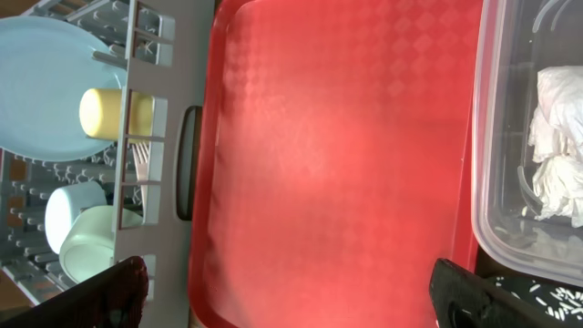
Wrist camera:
Side of the white tissue at (x=560, y=145) with respect to the end effector: left or right? Right.
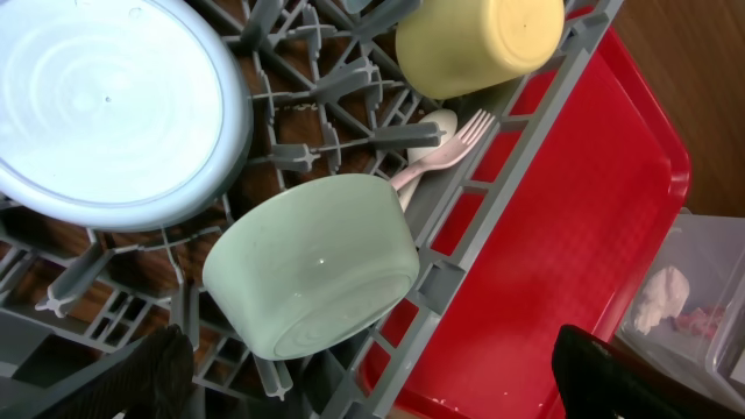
Side of the mint bowl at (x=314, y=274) with respect to the end effector: left or right? Left.
